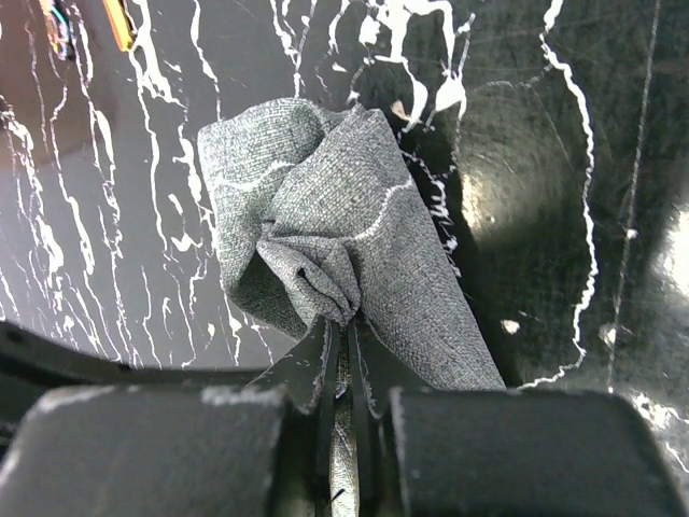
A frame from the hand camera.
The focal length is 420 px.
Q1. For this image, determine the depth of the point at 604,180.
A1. 10.9 centimetres

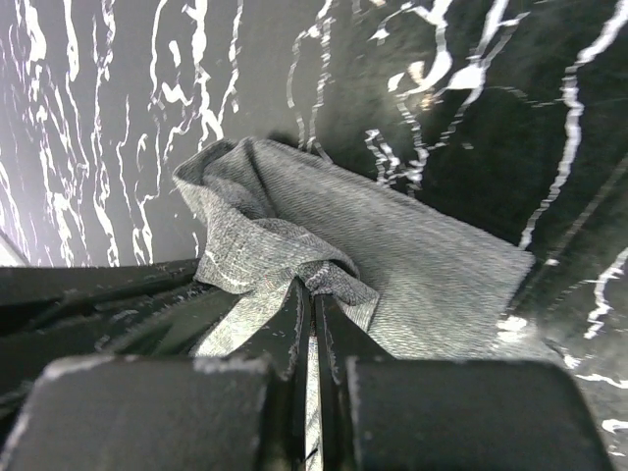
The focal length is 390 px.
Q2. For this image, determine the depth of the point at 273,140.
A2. 17.2 centimetres

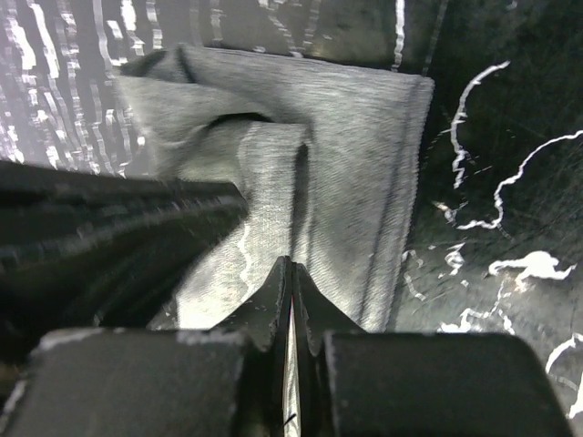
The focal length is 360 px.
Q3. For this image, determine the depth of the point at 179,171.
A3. 16.2 centimetres

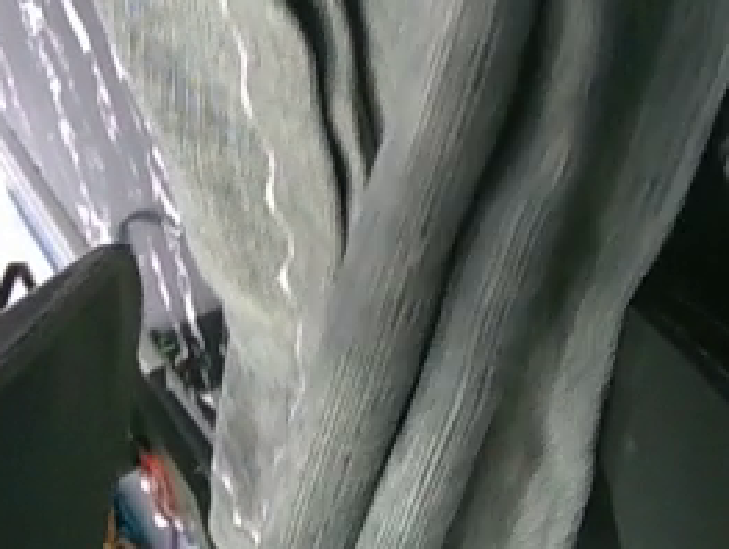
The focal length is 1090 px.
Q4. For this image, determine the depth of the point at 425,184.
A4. 11.3 centimetres

